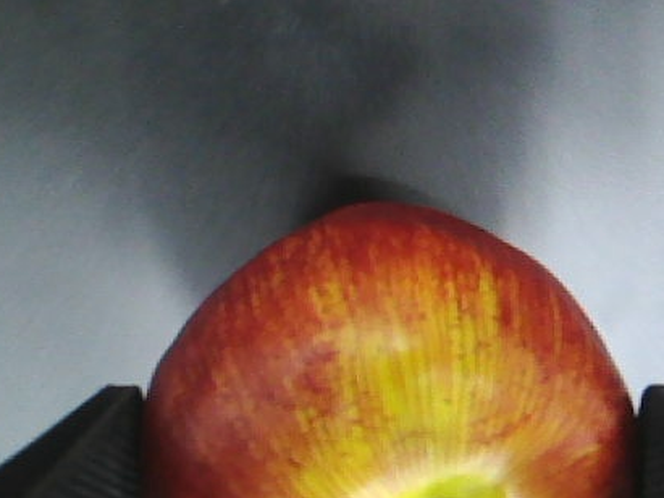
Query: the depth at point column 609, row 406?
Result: 0.107m.
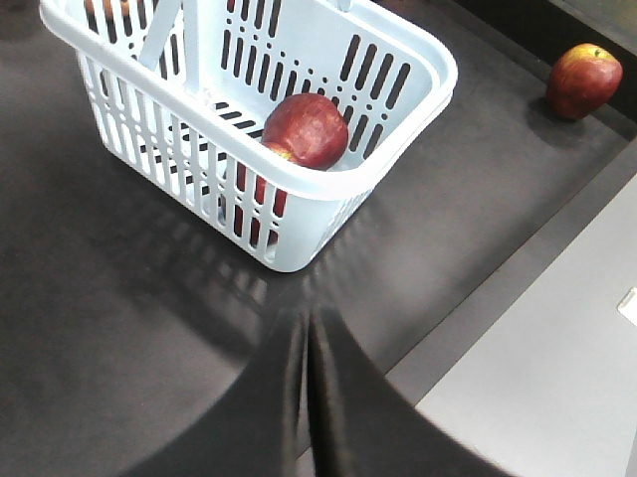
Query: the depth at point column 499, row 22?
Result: 0.705m.
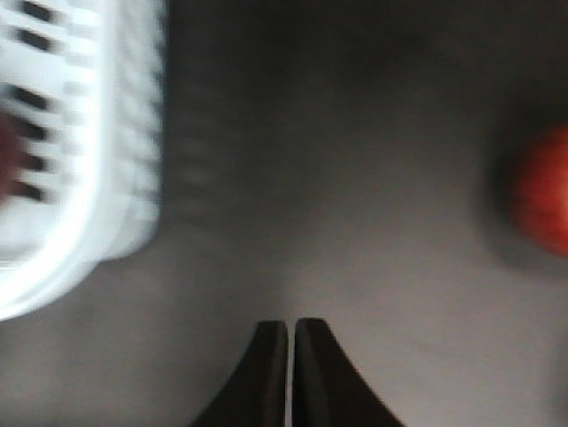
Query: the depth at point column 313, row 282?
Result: 0.331m.
